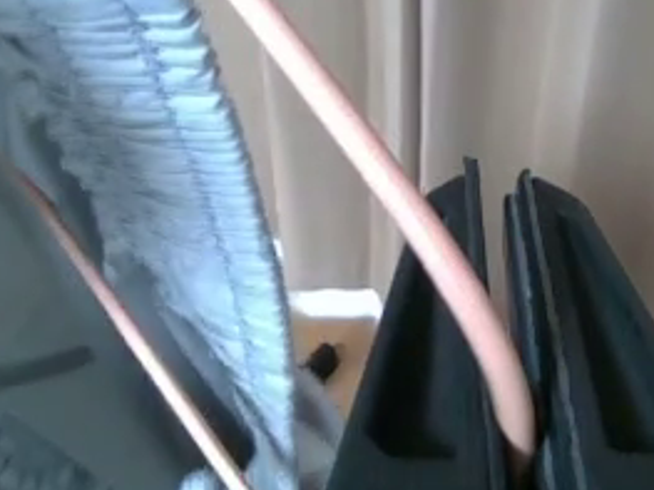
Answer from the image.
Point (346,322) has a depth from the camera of 128.8 cm.
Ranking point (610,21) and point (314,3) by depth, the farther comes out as point (314,3).
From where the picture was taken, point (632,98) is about 69.6 cm away.
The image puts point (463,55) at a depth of 77.5 cm.
